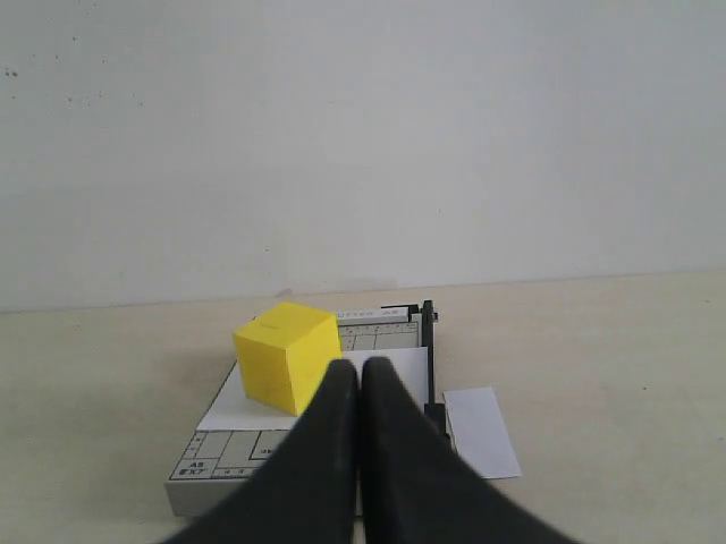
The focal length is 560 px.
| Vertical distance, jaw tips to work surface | 23.5 cm. |
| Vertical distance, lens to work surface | 30.8 cm. |
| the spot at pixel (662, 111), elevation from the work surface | 19.0 cm. |
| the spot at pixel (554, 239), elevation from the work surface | 5.4 cm. |
